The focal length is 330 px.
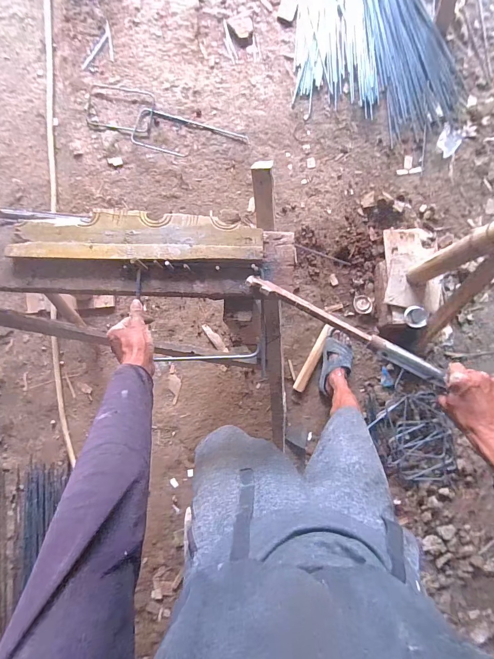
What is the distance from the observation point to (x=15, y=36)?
1416 millimetres

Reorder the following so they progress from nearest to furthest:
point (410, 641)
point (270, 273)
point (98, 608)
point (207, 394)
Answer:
point (410, 641)
point (98, 608)
point (270, 273)
point (207, 394)

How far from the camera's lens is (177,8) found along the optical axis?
1403 millimetres

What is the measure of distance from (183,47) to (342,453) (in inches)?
66.13

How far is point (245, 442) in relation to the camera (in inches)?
32.57

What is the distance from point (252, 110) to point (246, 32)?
364 mm

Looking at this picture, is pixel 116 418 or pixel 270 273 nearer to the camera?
pixel 116 418

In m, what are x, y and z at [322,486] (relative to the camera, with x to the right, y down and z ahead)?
(0.131, 0.273, 0.581)

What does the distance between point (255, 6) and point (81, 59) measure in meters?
0.799

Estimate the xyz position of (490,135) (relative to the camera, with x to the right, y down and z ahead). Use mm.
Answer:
(1070, -852, 1468)

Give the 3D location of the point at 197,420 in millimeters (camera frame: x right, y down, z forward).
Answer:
(-202, 373, 1369)

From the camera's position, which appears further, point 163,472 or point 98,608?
point 163,472

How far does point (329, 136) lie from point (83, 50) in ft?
3.652

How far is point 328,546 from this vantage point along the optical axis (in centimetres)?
41.5

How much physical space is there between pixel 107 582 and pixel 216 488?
36.4 centimetres

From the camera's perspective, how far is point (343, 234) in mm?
1401

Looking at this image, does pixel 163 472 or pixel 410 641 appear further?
pixel 163 472

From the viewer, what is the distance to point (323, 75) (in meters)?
1.447

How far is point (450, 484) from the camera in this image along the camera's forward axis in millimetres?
1392

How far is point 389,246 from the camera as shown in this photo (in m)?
1.299

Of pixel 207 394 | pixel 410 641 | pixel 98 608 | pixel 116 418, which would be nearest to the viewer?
pixel 410 641

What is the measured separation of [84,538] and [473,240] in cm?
103.5

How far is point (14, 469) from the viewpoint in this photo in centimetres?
148.6
